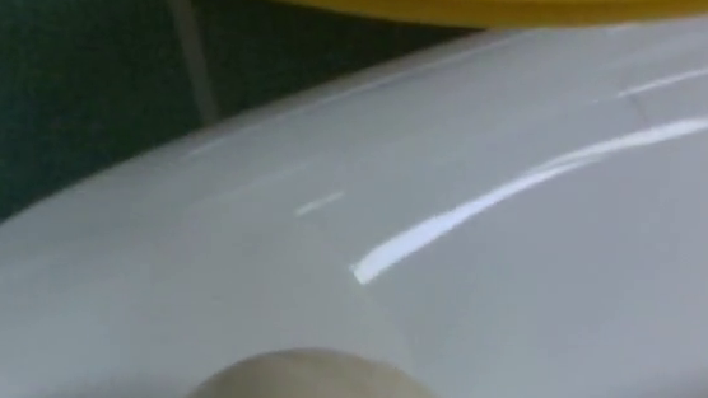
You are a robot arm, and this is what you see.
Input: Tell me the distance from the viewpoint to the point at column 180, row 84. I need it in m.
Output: 0.159 meters, roughly.
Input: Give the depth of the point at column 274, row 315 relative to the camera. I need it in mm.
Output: The depth is 155 millimeters.
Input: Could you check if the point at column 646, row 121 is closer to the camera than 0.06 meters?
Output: No
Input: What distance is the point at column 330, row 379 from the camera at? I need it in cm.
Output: It's 11.4 centimeters away.
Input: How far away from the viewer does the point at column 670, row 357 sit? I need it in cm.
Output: Around 16.9 centimeters.
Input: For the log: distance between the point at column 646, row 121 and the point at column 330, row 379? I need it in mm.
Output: Best guess: 66 millimeters.
